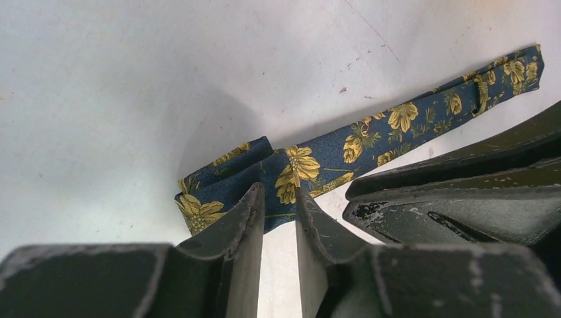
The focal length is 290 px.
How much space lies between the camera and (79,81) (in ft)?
0.44

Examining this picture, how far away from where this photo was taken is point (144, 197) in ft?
0.51

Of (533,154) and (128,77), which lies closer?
(533,154)

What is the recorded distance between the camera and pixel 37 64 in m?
0.12

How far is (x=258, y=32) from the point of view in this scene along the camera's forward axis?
0.18 m

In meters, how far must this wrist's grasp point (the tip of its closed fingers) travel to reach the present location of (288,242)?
0.08

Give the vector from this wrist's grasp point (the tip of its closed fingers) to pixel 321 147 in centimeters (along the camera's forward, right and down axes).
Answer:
(5.6, 3.1, -2.6)

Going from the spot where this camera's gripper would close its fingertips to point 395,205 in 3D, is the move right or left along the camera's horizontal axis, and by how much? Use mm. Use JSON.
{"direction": "right", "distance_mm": 49}

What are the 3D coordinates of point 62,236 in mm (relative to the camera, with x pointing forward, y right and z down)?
(138, -108, 37)

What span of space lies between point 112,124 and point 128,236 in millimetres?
61

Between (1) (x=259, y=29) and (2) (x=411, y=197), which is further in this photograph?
(1) (x=259, y=29)

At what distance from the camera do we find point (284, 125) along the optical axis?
0.20 metres

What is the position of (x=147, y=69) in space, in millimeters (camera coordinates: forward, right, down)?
(148, -71, -47)

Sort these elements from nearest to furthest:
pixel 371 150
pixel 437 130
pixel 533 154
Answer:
pixel 533 154, pixel 371 150, pixel 437 130

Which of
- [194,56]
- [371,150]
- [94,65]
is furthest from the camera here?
[371,150]

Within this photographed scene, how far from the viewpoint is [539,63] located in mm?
443

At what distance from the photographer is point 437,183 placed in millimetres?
114

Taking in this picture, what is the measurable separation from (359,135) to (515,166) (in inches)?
4.70

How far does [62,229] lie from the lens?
0.450 feet

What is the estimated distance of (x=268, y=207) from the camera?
0.16 m

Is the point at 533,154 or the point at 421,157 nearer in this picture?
the point at 533,154

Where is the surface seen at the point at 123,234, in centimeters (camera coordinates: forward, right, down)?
(15.3, -8.6, 4.1)

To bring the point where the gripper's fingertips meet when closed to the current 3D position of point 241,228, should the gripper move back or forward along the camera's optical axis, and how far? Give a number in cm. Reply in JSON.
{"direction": "back", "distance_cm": 5.7}

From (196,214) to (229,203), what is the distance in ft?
0.06

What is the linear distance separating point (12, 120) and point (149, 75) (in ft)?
0.20

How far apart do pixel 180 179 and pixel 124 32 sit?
3.21 inches

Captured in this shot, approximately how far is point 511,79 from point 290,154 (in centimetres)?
37.0
